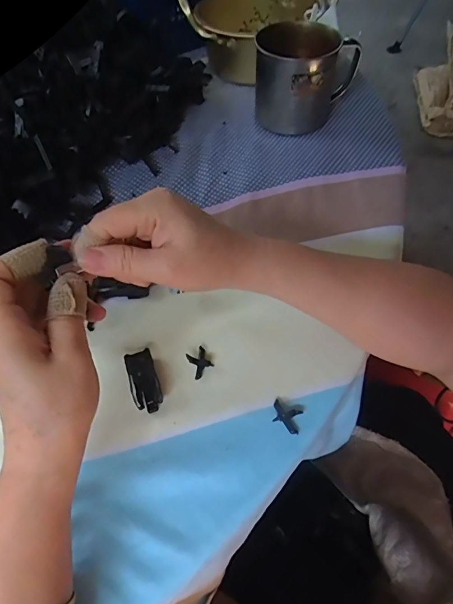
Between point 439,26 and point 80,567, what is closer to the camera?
point 80,567

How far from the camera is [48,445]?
8.23 inches

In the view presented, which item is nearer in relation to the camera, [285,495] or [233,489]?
[233,489]

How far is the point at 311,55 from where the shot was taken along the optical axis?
0.490 metres

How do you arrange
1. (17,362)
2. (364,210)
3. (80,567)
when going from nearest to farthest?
(17,362), (80,567), (364,210)

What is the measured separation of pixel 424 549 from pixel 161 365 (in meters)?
0.355

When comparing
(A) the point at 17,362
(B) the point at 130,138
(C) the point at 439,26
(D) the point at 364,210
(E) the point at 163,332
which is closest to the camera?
(A) the point at 17,362

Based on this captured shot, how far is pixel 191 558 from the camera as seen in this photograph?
0.828 ft

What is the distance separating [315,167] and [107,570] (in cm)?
40.7

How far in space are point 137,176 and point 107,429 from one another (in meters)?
0.294

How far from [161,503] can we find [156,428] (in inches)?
1.99

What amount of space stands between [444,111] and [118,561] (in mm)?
2080

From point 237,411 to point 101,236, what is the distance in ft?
0.518

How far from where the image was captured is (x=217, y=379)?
0.319m

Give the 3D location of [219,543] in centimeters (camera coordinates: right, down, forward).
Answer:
(-0.4, 15.2, 25.8)

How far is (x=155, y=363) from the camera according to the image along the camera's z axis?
0.329m

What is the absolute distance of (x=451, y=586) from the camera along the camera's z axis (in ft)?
1.308

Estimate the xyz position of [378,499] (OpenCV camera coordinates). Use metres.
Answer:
(0.175, 0.228, 0.473)

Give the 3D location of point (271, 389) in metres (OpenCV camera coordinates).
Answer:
(0.034, 0.066, 0.310)

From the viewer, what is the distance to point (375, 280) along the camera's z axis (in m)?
0.290

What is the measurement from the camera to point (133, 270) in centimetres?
24.5

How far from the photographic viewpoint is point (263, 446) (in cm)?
28.5

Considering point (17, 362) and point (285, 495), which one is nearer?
point (17, 362)
